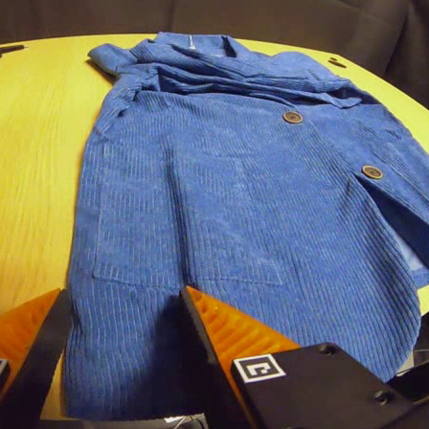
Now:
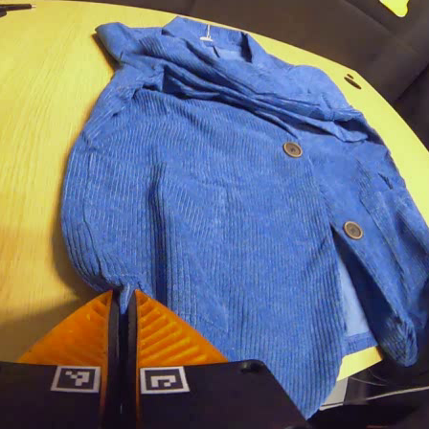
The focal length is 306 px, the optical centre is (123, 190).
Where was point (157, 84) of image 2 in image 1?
[154, 85]
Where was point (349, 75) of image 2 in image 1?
[332, 58]
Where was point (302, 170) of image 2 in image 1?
[307, 132]
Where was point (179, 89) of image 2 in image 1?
[175, 87]
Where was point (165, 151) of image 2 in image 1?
[173, 137]
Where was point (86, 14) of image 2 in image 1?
[76, 45]
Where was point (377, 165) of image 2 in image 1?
[379, 122]
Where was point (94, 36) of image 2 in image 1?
[88, 61]
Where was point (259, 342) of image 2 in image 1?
[321, 289]
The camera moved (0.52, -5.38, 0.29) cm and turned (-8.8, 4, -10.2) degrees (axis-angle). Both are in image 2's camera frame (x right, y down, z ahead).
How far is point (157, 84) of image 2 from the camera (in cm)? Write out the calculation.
Same point in image 1: (154, 85)
Lens distortion: too large to triangulate
Estimated depth ≈ 32.2 cm
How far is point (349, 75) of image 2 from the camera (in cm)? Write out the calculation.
Same point in image 1: (332, 58)
Lens distortion: too large to triangulate
Estimated depth ≈ 63.6 cm
